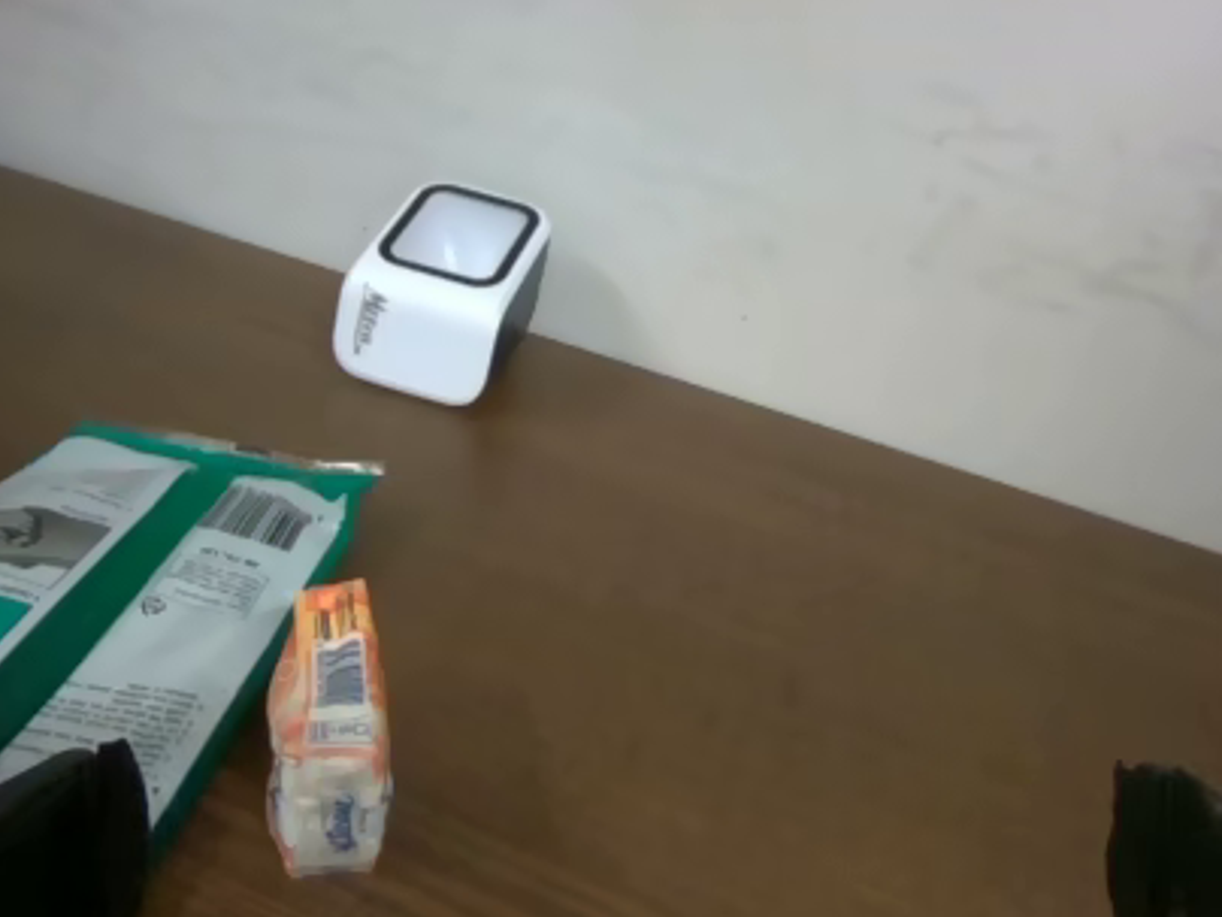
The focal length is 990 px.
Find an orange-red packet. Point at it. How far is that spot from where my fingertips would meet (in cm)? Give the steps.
Where the fingertips would meet: pixel (603, 814), depth ≈ 9.5 cm
Orange-red packet: pixel (328, 803), depth ≈ 26.1 cm
Forward = object depth − fingertip depth = 26.1 − 9.5 = 16.6 cm
Right of the fingertips ≈ -7.4 cm
Down from the fingertips ≈ 5.8 cm
Straight-line distance = √(forward² + right² + down²) = √(16.6² + (-7.4)² + 5.8²) = 19.1 cm
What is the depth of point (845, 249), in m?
0.587
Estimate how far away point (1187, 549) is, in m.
0.588
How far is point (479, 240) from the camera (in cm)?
56.5
